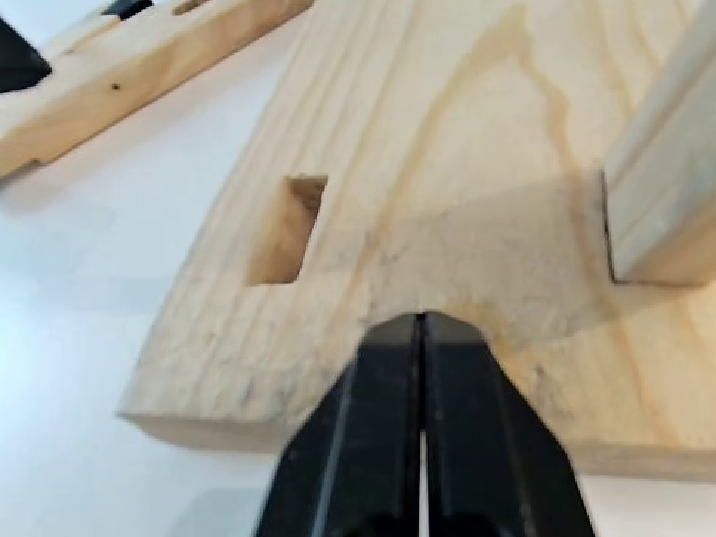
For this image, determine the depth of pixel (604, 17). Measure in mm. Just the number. 149
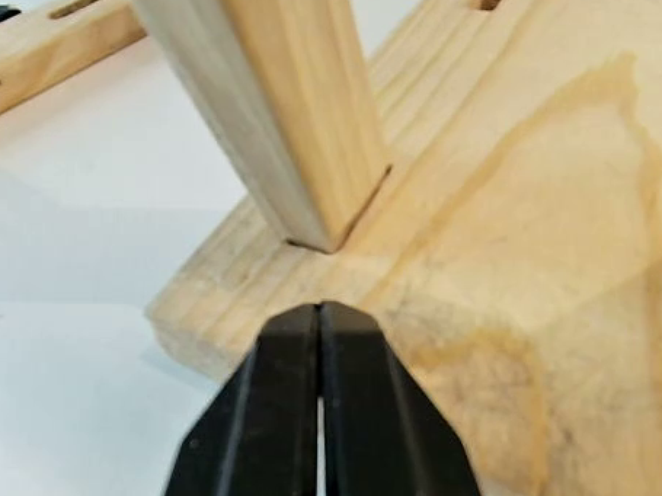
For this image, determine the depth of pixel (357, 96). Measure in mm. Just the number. 114
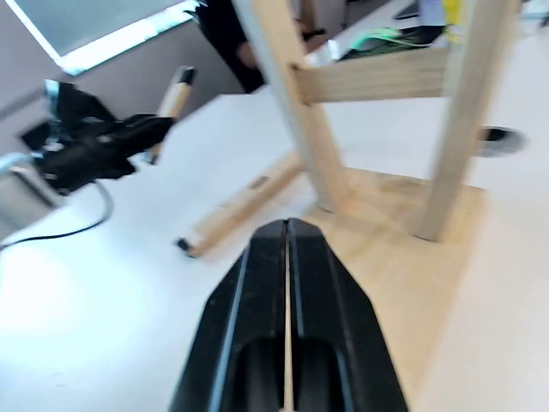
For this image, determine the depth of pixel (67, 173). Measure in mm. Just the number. 278
